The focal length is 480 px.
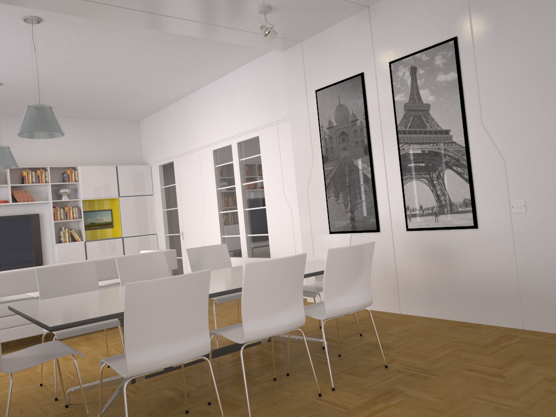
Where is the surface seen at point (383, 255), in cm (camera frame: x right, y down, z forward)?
(115, 62, 526)

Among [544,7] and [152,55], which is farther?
[152,55]

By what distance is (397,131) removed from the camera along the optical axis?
502cm

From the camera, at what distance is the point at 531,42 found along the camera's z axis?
3937mm

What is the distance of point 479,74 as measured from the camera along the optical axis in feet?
14.1

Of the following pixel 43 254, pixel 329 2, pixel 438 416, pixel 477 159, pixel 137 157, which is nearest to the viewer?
pixel 438 416

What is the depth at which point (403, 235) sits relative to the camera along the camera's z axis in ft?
16.5

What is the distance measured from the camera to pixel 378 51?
5168mm

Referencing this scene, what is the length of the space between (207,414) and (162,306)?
95 cm

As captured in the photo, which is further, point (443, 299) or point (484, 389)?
point (443, 299)

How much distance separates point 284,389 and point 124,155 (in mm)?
8116

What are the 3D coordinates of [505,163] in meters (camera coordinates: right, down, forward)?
(1.97, -0.30, 4.17)

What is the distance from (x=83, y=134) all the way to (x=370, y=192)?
22.4 feet

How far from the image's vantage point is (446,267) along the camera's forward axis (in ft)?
15.3

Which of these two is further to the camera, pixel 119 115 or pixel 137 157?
pixel 137 157

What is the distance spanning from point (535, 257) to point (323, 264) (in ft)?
5.78

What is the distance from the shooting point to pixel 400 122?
196 inches

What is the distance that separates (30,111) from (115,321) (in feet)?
8.32

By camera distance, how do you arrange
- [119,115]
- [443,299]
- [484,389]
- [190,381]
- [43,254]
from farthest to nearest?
[119,115] → [43,254] → [443,299] → [190,381] → [484,389]

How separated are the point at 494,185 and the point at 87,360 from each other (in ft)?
13.2

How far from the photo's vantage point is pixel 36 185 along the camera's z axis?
8.99 meters

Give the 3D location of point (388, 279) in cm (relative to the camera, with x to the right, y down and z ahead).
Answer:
(120, 89, 523)

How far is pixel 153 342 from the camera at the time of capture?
2.44 metres
